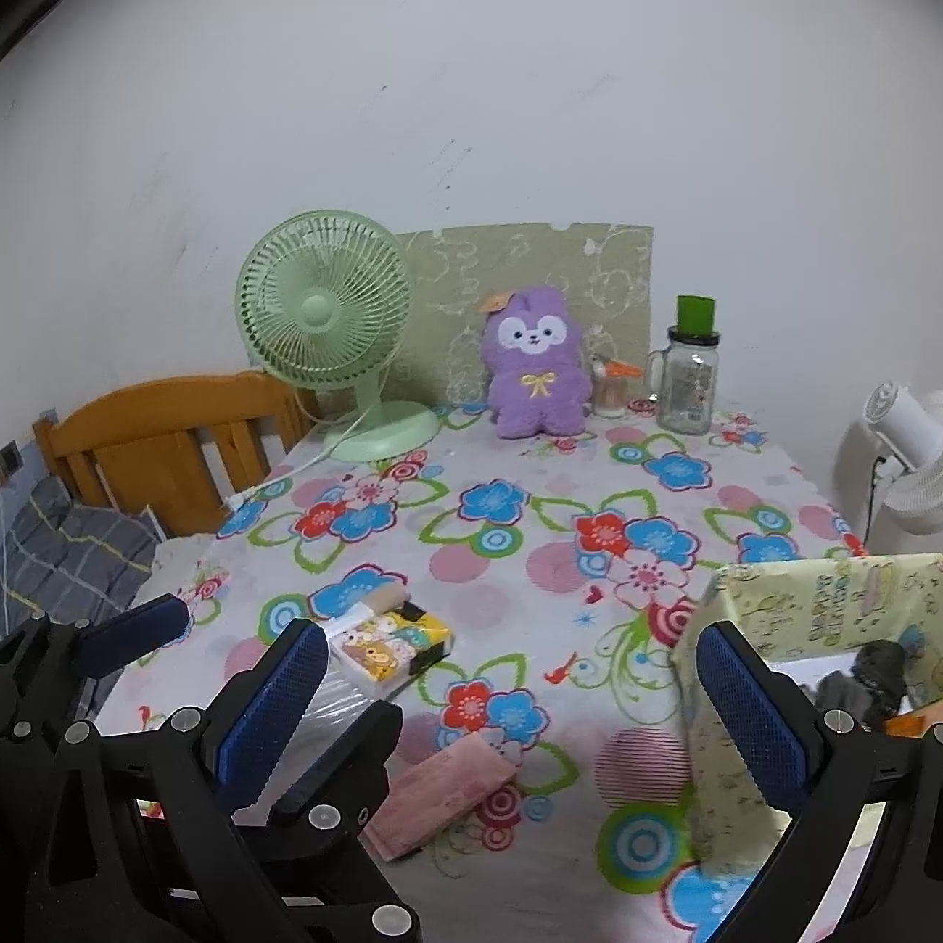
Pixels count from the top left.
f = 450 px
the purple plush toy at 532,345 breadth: 12.4 cm
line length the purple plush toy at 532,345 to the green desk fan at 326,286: 27.8 cm
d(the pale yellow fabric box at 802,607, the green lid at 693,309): 42.2 cm
